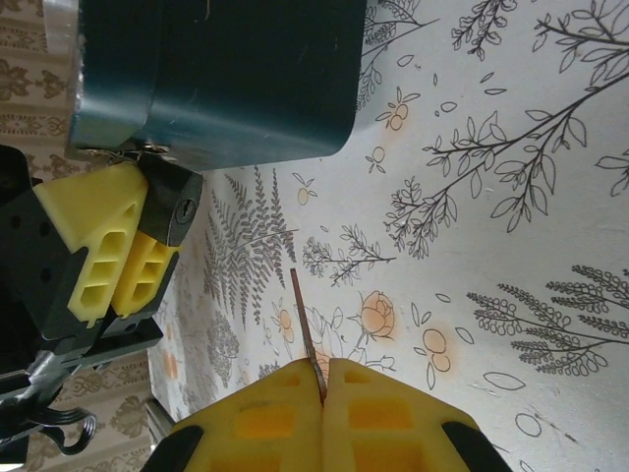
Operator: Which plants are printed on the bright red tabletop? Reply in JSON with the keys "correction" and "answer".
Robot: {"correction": "The tabletop is whitish, not bright red", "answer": "Leafy sprigs, ferns and flowers"}
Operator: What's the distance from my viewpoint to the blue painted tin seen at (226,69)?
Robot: 3.8 inches
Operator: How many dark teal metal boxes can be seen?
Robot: Just one
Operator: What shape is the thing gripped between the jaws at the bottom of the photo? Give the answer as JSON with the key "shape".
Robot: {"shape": "long and thin, like a narrow strip"}
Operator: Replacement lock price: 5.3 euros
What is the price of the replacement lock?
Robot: The replacement lock costs 5.3 euros.
